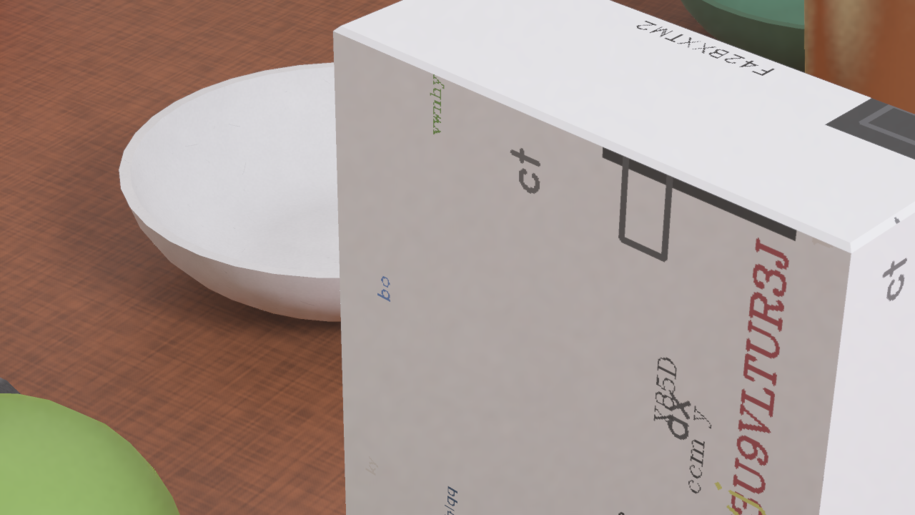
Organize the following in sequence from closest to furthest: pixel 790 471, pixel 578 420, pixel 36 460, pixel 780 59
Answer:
pixel 790 471 < pixel 578 420 < pixel 36 460 < pixel 780 59

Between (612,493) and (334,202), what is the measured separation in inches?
12.74

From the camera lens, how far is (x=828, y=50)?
566 millimetres

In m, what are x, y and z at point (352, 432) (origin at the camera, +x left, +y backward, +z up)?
(0.017, -0.332, -0.028)

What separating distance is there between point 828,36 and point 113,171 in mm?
221

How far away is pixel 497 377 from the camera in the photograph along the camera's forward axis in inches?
11.81

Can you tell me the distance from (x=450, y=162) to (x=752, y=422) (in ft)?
0.19

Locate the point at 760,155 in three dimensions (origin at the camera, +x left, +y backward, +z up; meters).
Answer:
(-0.039, -0.263, 0.013)

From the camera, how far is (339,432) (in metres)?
0.51

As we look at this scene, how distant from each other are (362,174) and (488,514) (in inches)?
2.20

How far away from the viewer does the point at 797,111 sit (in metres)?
0.27

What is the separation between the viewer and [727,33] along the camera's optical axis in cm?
67.2

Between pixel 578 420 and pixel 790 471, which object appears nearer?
pixel 790 471

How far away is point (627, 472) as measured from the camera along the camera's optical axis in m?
0.29

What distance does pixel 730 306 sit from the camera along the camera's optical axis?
26.1 centimetres

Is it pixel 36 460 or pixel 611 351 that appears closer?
pixel 611 351

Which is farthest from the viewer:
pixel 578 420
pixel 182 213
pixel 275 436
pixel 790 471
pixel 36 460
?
pixel 182 213

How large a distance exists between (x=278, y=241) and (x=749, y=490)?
1.080 ft

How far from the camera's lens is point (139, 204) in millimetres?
546

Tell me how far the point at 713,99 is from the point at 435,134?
0.131 ft

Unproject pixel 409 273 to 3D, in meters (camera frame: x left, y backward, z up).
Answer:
(0.007, -0.306, -0.002)

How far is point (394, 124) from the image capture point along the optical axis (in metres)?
0.29

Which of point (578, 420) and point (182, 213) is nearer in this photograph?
point (578, 420)
